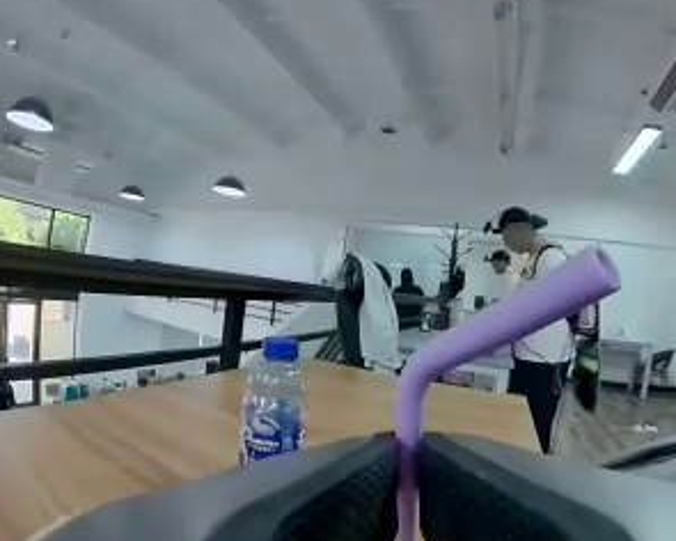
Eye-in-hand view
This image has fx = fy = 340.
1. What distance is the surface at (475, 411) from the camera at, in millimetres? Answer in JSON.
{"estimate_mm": 798}
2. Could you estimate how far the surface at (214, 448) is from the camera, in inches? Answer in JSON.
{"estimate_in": 20.3}
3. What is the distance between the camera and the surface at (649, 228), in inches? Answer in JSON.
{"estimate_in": 150.0}
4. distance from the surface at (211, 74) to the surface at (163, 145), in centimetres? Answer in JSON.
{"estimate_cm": 274.1}
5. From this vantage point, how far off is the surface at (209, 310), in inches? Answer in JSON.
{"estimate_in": 273.0}
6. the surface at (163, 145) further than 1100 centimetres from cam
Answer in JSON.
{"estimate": false}
